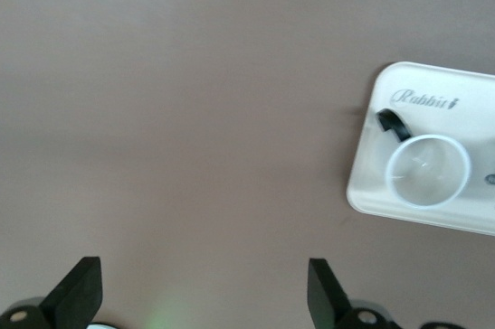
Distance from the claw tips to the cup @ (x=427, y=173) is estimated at 44.8 cm.
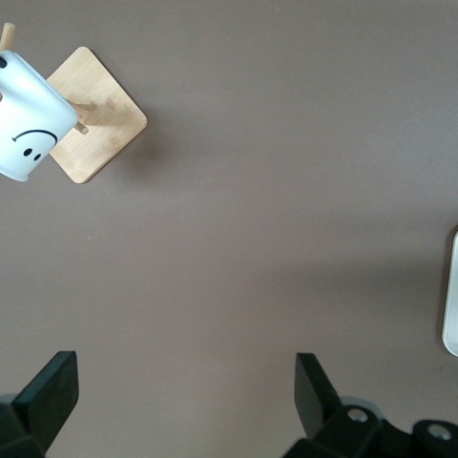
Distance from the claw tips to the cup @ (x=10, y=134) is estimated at 27.2 cm.
